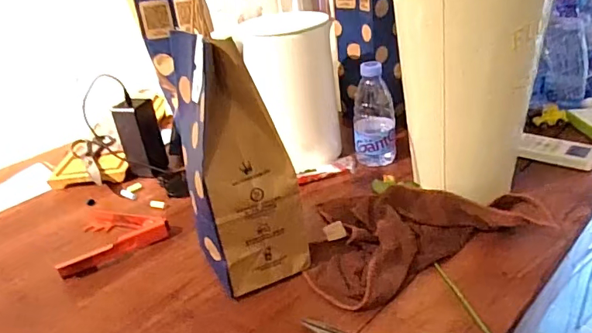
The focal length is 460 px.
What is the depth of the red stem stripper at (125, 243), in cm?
64.8
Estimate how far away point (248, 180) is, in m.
0.45
